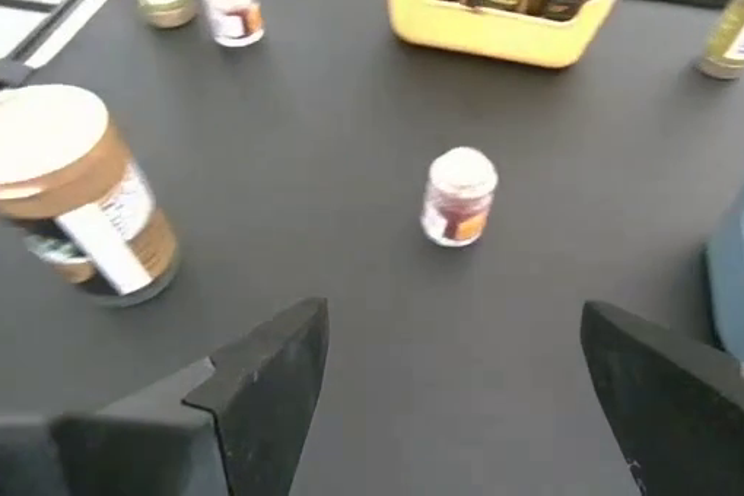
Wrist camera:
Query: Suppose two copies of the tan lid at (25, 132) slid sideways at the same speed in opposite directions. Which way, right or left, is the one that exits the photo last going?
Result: Right.
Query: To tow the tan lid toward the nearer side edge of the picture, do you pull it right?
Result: No.
